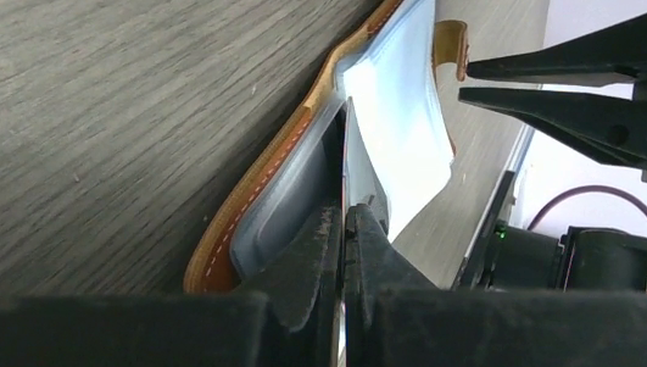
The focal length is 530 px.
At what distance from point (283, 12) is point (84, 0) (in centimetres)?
5.8

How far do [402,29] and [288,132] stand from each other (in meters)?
0.07

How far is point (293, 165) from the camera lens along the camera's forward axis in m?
0.14

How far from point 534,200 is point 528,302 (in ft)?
2.67

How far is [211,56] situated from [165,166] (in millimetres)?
25

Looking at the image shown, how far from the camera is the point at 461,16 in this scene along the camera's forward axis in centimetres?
27.6

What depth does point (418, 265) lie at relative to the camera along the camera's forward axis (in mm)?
314

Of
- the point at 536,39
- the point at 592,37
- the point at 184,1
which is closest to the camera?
the point at 184,1

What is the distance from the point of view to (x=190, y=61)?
0.353 feet

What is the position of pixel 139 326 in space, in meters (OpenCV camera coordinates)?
(-0.011, 0.009, 0.034)

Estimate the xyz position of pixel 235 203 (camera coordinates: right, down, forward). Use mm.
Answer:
(-21, 4, 128)

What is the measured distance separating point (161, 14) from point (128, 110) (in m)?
0.02

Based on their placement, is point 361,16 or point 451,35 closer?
point 361,16

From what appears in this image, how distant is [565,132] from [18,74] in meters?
0.20

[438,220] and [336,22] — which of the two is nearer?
[336,22]

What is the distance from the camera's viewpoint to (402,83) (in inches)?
7.61

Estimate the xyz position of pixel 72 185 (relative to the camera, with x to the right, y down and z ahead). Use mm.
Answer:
(-42, 0, 91)

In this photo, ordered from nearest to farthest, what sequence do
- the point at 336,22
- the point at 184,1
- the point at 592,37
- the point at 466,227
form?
the point at 184,1 → the point at 336,22 → the point at 592,37 → the point at 466,227

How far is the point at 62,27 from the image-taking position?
81mm

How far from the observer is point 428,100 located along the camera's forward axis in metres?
0.22

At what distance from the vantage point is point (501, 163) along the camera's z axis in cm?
53.2

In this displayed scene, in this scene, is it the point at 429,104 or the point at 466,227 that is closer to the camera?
the point at 429,104

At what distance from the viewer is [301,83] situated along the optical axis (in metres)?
0.15
